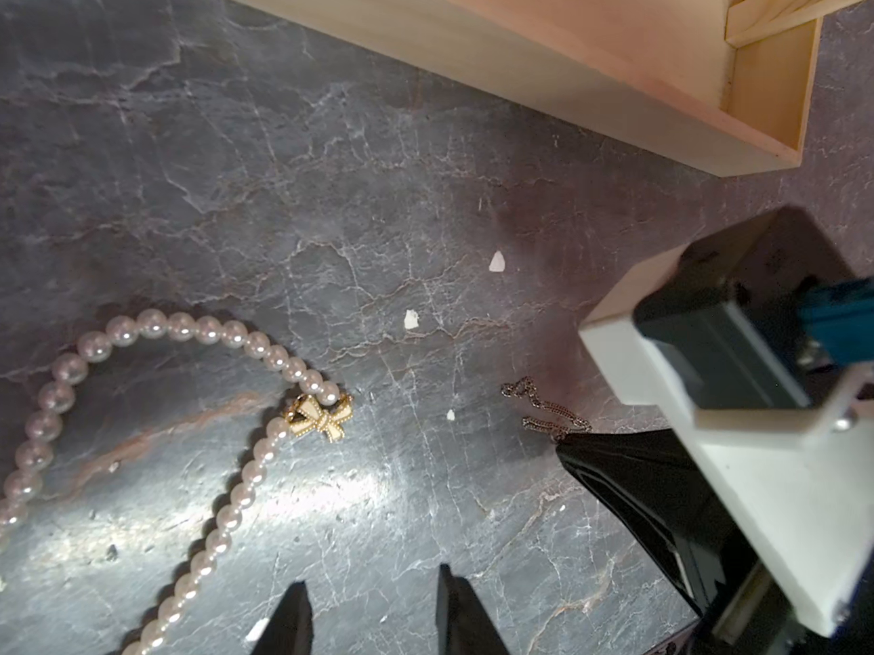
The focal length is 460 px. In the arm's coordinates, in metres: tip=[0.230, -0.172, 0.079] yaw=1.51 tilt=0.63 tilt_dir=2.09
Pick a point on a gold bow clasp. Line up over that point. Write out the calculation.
Gold bow clasp: pixel (320, 420)
Going straight down, the gripper lands at: (272, 479)
Error right in the picture ≈ 0.015 m
Error up in the picture ≈ 0.019 m
Picture right, in the arm's axes = (cos(yaw), sin(yaw)) = (cos(1.51), sin(1.51)) = (0.061, 0.998)
Picture up, in the arm's axes = (-sin(yaw), cos(yaw)) = (-0.998, 0.061)
Move = error right × picture right + error up × picture up = 0.015 × (0.061, 0.998) + 0.019 × (-0.998, 0.061) = (-0.018, 0.016) m
New position = tip + move = (0.230, -0.172) + (-0.018, 0.016) = (0.212, -0.156) m
Distance to move = √((-0.018)² + 0.016²) = 0.024 m
Lined up before moving (within 0.02 m)? 0.024 ≥ 0.02, so no
